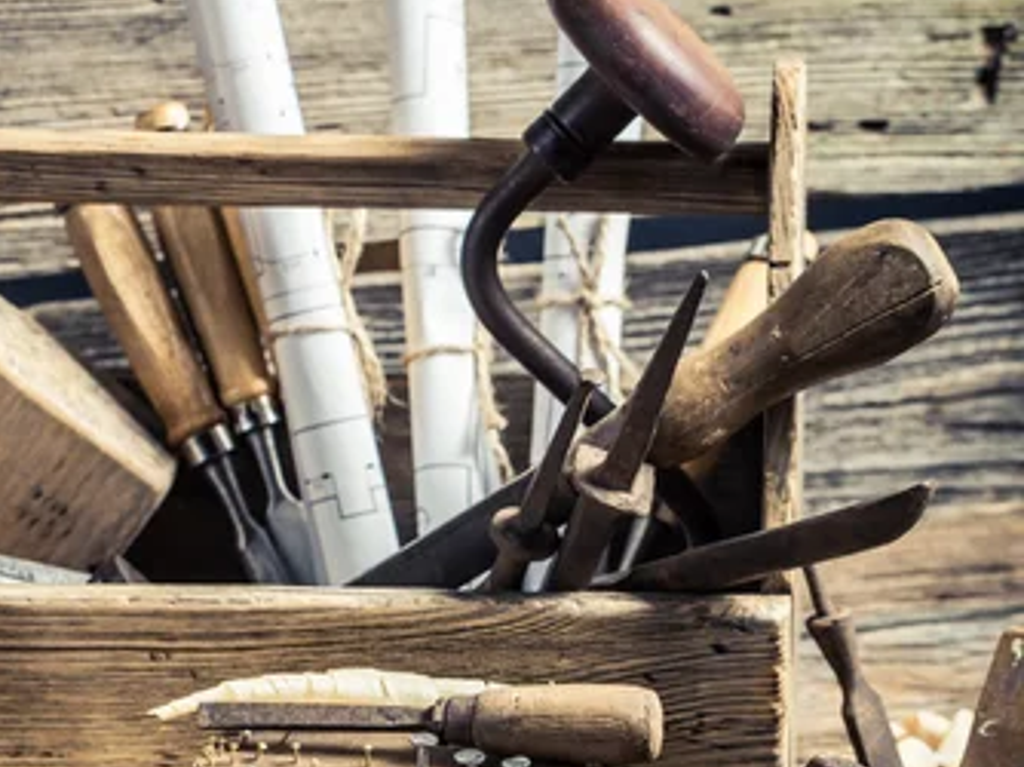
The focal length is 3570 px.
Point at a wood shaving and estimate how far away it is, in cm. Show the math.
Pixel: (326, 688)
Opposite edges: (148, 710), (485, 682)
Size in pixels = sqrt((485 - 148)**2 + (710 - 682)**2) = 338 px
Real size ~ 12.6 cm
Distance from the camera = focal length * real size / size in pixels = 3570 * 12.6 / 338 = 133.1 cm
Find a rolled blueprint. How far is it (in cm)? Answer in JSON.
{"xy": [283, 234], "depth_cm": 155.5}
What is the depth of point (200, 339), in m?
1.60
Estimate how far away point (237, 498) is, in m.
1.59
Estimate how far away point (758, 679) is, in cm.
134.8
